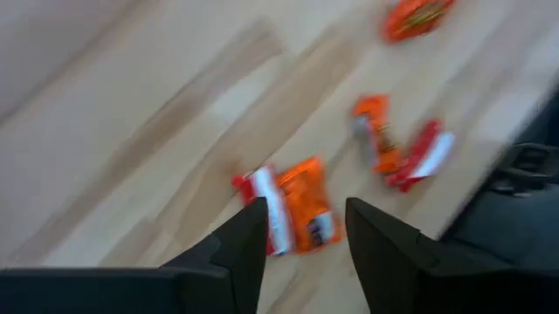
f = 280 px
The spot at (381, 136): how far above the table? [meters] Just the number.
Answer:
0.018
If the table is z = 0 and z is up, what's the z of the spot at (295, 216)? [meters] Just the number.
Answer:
0.017
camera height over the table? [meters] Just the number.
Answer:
0.213
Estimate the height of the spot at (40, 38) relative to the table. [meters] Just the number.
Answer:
0.000
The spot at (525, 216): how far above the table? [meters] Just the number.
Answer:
0.037
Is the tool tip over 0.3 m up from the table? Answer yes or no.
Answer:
no
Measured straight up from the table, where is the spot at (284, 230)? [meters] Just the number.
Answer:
0.021
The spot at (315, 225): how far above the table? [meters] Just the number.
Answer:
0.018
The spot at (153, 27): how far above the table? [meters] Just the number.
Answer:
0.000
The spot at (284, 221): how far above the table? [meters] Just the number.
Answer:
0.020
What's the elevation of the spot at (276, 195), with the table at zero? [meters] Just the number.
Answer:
0.017
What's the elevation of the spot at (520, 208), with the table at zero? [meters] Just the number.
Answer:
0.032
